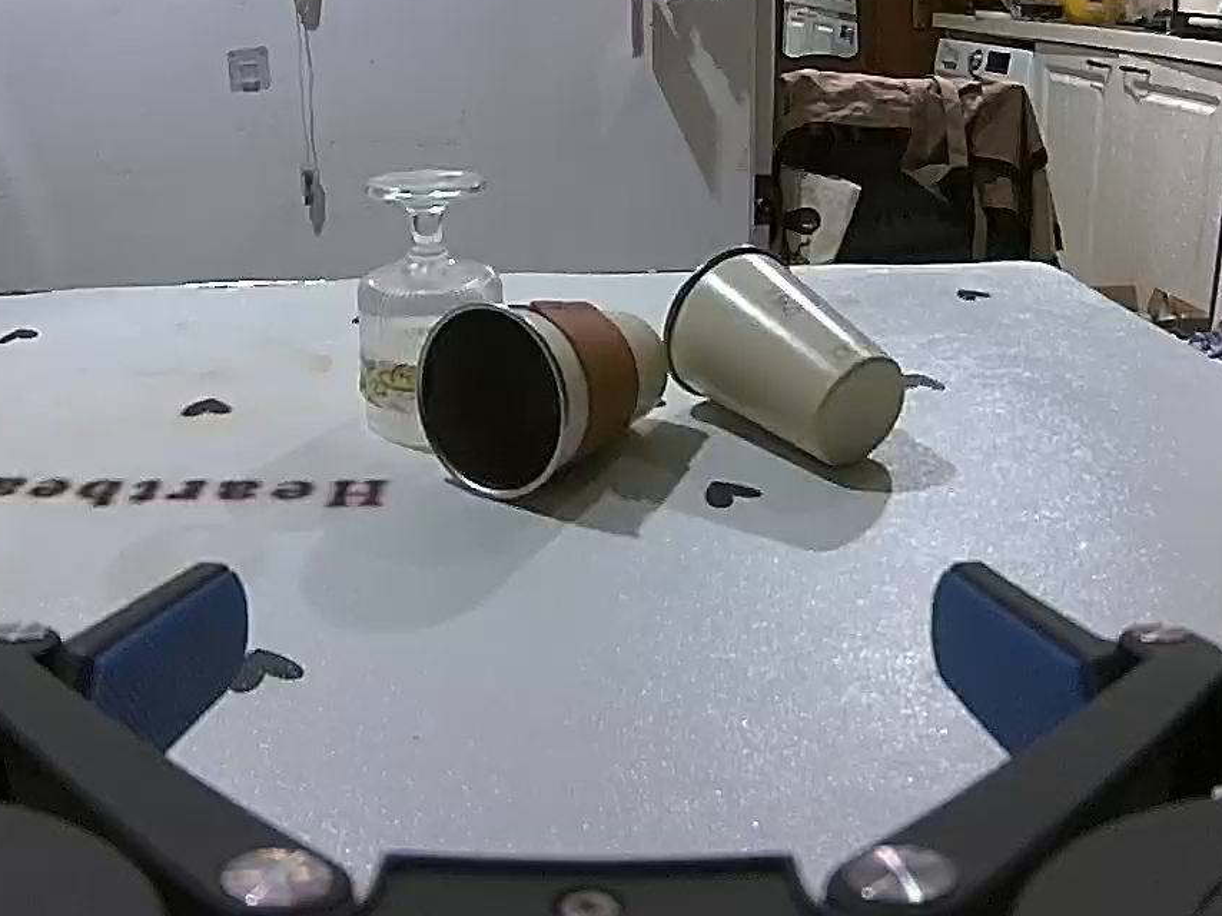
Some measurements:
(1) Find the true width of the beige cup seen at [754, 338].
A) 0.066 meters B) 0.141 meters
Solution: A) 0.066 meters
(2) How long is the beige cup seen at [754, 338] physically?
A) 0.246 meters B) 0.121 meters
Solution: B) 0.121 meters
(3) please estimate depth for the beige cup seen at [754, 338]
A) 0.128 meters B) 0.249 meters C) 0.066 meters D) 0.485 meters
Solution: D) 0.485 meters
